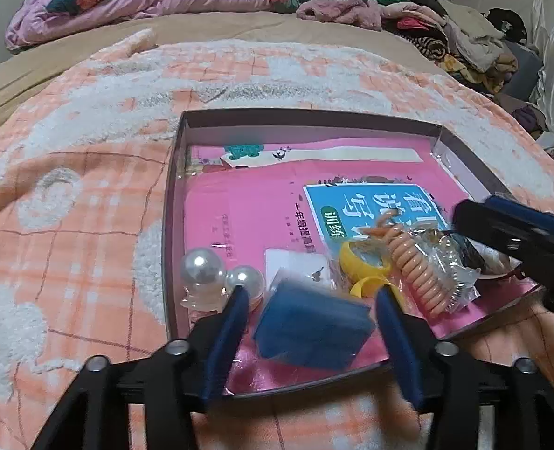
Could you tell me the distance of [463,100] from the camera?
51.2cm

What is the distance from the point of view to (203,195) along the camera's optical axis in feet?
0.704

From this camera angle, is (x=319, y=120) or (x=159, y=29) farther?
(x=159, y=29)

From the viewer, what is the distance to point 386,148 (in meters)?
0.298

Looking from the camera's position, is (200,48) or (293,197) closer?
(293,197)

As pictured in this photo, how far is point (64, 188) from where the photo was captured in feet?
0.657

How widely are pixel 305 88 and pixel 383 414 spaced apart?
40.6cm

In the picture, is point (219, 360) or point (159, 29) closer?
point (219, 360)

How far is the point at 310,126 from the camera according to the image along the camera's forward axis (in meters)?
0.274

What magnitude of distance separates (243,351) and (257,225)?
0.294 ft

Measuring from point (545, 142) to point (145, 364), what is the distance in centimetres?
171.8

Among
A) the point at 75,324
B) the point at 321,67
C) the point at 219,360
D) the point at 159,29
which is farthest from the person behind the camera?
the point at 159,29

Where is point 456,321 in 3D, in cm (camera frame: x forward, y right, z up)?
(16.1, 12.1, -6.7)

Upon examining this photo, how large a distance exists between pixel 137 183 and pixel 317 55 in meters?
0.508

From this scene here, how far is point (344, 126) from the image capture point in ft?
0.928

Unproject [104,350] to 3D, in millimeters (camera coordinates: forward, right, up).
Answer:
(127, -97, -68)

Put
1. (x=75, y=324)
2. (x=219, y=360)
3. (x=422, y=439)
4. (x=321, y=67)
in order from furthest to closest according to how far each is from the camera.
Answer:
(x=321, y=67) → (x=75, y=324) → (x=422, y=439) → (x=219, y=360)

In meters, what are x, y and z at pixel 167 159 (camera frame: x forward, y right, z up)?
(0.235, -0.097, 0.056)

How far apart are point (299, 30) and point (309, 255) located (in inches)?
35.99

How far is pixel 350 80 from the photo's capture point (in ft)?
1.517

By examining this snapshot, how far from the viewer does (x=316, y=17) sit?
3.349ft

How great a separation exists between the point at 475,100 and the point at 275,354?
0.762m

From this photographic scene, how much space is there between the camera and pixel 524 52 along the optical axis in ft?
3.447
